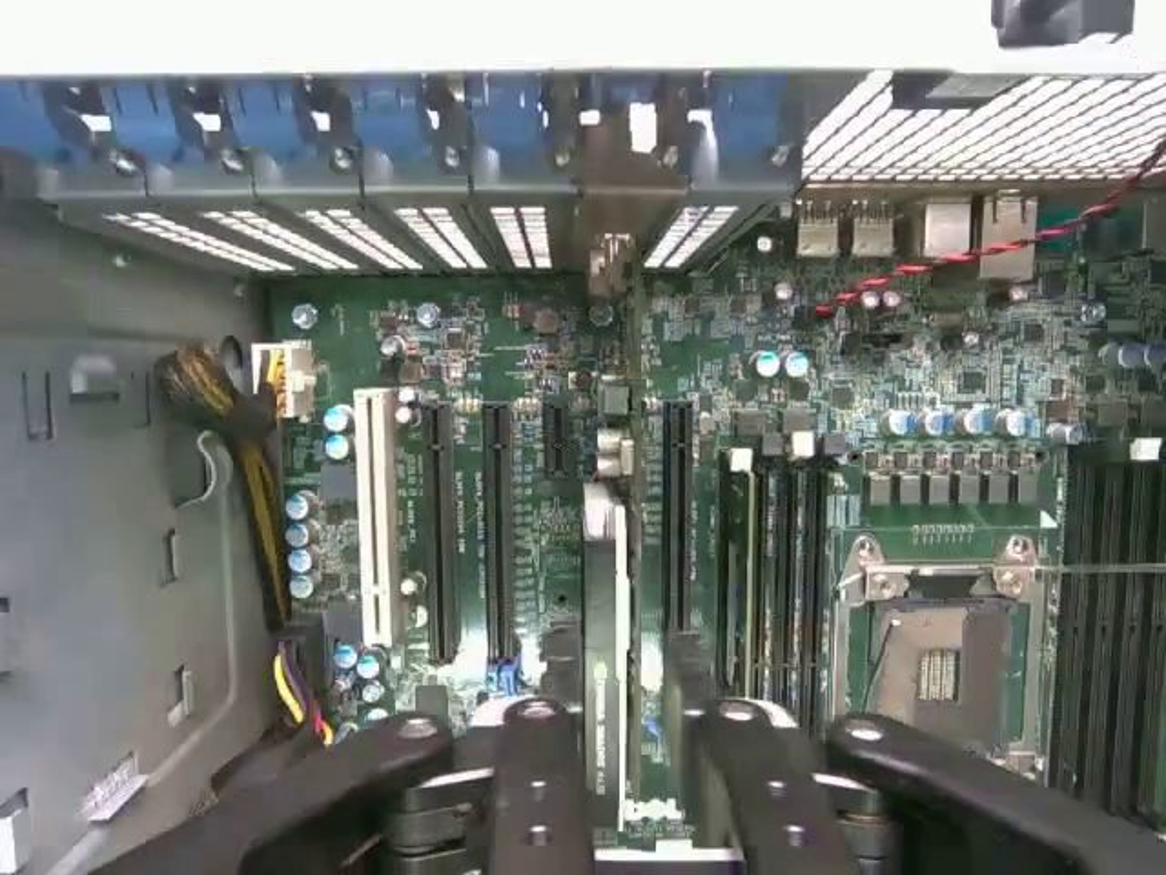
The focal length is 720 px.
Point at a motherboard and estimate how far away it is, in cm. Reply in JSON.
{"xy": [569, 478], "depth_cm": 24.8}
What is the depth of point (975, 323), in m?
0.247
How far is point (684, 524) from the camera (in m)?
0.249
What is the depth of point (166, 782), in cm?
18.6
